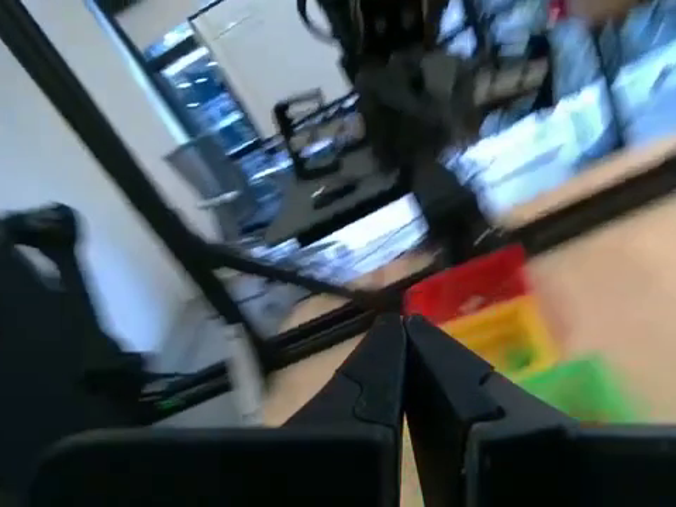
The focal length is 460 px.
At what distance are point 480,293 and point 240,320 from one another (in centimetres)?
35.8

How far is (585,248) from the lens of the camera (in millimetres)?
601

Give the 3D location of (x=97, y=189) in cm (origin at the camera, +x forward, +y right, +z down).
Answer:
(332.4, -170.4, -45.7)

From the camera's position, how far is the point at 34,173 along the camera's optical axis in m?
2.812

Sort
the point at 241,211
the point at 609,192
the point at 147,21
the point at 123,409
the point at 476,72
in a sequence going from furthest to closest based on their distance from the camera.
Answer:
the point at 147,21, the point at 241,211, the point at 123,409, the point at 609,192, the point at 476,72

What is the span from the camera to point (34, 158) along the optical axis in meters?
2.857

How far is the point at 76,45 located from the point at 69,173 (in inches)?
33.59

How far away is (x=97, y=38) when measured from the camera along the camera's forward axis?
320.0 centimetres

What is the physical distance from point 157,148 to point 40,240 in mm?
2901

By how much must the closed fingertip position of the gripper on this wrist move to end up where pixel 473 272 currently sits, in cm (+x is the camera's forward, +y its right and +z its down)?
(49.8, 16.7, 0.7)

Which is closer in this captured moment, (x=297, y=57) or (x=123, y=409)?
(x=123, y=409)

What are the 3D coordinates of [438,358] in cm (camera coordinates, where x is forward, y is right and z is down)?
(7.9, 1.8, 1.8)

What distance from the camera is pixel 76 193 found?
3125 mm

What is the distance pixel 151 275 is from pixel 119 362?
2.992 m

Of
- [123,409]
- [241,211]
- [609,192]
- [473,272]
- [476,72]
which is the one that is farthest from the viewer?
[241,211]

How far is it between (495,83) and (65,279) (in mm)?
736

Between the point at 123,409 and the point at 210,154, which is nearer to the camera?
the point at 123,409

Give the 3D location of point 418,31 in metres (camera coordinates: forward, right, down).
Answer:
(0.298, 0.054, -0.147)

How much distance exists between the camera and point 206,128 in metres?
3.542

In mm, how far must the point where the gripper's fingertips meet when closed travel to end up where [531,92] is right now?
249

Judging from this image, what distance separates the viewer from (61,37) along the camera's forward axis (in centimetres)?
303.5

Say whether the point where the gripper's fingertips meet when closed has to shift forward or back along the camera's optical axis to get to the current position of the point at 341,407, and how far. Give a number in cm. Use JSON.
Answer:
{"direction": "back", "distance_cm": 4.6}

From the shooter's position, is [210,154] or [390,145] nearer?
[390,145]

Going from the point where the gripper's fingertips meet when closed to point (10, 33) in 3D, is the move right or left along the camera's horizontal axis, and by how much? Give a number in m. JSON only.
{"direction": "left", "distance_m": 0.388}

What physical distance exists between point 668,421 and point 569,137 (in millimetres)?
2963

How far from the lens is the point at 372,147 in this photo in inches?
11.63

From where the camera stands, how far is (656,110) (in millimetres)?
2628
